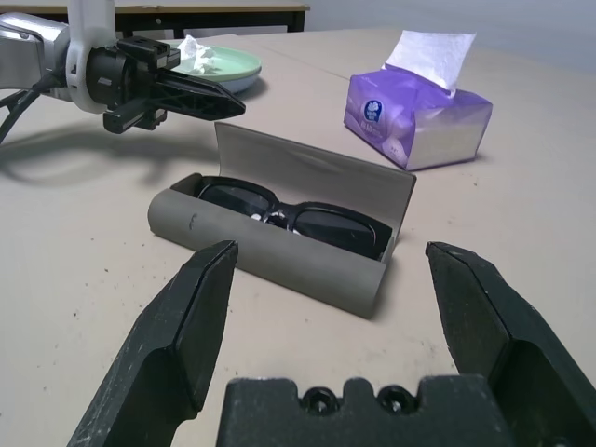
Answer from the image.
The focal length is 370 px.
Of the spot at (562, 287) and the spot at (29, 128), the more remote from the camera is the spot at (29, 128).
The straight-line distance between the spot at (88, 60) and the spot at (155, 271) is 17.0 cm.
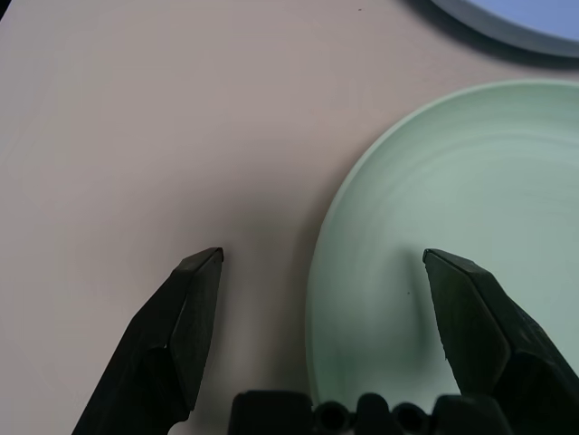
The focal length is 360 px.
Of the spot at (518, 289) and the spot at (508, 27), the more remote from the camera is the spot at (508, 27).
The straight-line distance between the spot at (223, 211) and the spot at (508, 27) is 15.4 cm.
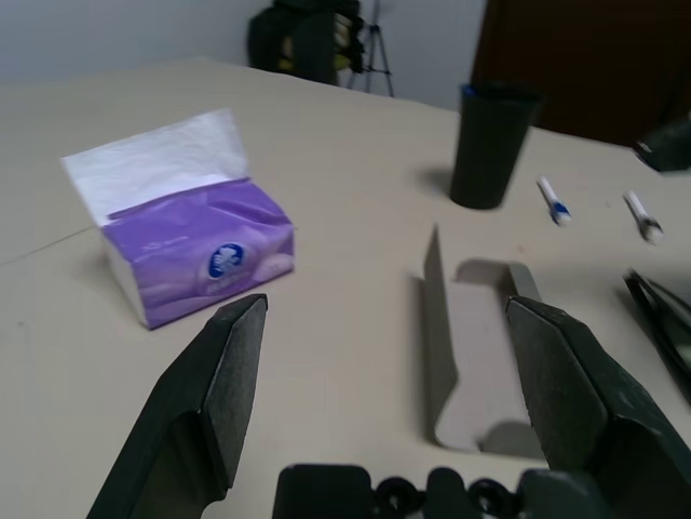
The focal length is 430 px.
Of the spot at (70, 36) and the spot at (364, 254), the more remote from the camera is the spot at (70, 36).
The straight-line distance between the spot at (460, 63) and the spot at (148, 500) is 227.9 cm.
